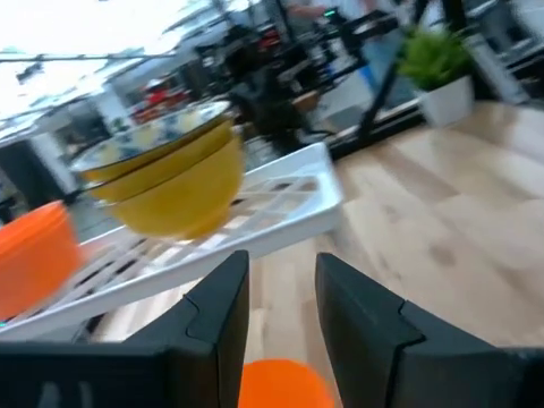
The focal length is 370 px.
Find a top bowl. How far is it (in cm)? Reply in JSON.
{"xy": [125, 146], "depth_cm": 30.1}
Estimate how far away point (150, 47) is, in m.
4.26
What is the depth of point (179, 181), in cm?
24.2
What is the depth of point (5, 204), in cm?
391.7
